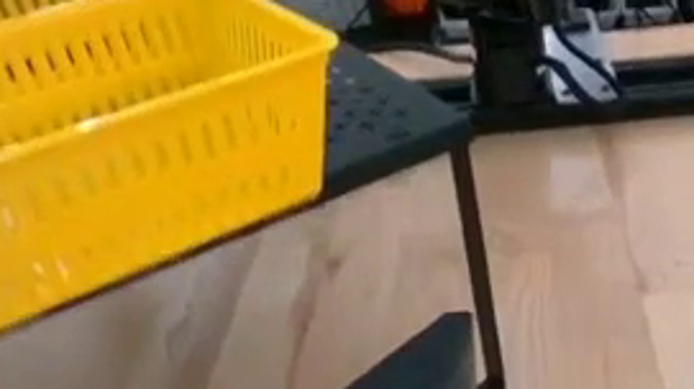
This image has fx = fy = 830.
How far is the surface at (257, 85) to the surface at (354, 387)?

0.186 m

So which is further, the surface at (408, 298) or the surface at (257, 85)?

the surface at (408, 298)

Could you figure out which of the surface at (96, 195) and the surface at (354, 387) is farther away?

the surface at (96, 195)

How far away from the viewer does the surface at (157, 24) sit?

0.349 m

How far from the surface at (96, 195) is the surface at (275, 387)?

0.220 m

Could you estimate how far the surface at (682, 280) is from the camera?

0.446 m

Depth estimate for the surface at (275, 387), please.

0.446 m

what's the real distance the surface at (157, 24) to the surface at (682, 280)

0.304 m

